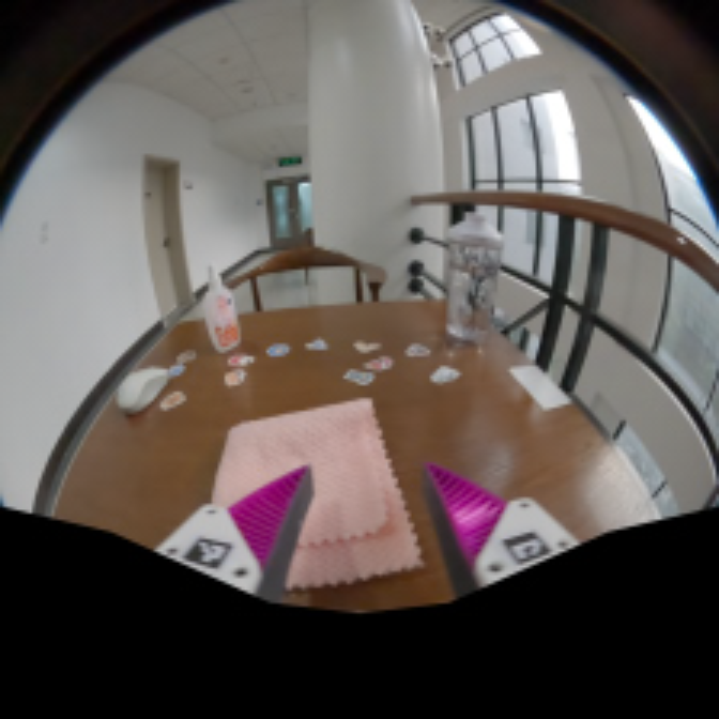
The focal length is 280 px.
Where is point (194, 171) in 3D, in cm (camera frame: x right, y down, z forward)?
(-249.1, -280.6, 290.5)

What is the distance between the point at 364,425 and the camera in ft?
0.80

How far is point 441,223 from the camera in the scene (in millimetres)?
1466

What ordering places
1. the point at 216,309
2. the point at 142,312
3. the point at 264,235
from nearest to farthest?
the point at 216,309 → the point at 142,312 → the point at 264,235

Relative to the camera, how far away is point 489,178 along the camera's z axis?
4171mm

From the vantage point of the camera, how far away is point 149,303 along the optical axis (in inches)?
89.97

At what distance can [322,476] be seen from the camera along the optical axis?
0.21 meters

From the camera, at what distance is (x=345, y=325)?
51.4 cm

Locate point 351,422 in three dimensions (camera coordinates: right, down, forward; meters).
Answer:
(-0.008, 0.055, 0.241)

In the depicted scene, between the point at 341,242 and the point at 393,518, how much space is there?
1525mm

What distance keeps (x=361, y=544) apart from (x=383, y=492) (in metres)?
0.05

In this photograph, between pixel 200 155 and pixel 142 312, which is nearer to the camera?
pixel 142 312

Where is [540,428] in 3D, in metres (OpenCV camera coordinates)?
(0.203, 0.079, 0.261)

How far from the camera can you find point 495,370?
0.37m

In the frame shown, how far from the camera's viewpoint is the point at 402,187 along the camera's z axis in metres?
1.27

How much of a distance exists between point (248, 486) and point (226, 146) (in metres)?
5.94

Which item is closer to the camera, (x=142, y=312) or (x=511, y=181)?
(x=142, y=312)

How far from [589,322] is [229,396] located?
1.944ft

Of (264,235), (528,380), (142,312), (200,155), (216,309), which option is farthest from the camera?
(264,235)

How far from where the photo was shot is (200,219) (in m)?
3.38

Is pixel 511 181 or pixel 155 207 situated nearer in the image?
pixel 155 207

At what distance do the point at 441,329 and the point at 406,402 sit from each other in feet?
0.73

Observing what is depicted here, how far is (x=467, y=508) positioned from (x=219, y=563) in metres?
0.09
